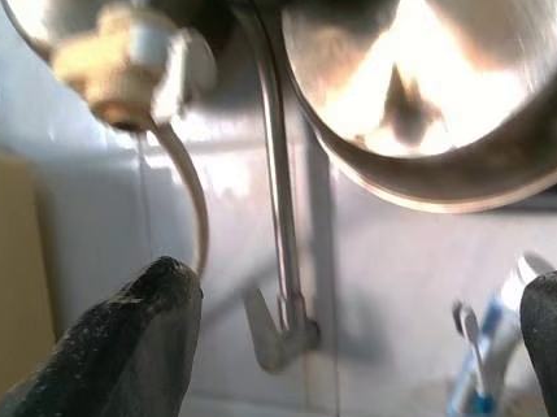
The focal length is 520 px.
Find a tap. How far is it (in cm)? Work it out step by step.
Pixel: (479, 381)
Edges: (461, 412), (530, 254)
Span in the image = √((530 − 461)² + (412 − 254)²) = 172 px
True span ≈ 11.5 cm
Depth = focal length × true span ÷ span in the image = 520 × 11.5 ÷ 172 = 34.8 cm
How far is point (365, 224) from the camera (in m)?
0.427
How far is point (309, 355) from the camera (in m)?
0.464
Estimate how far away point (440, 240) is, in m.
0.406
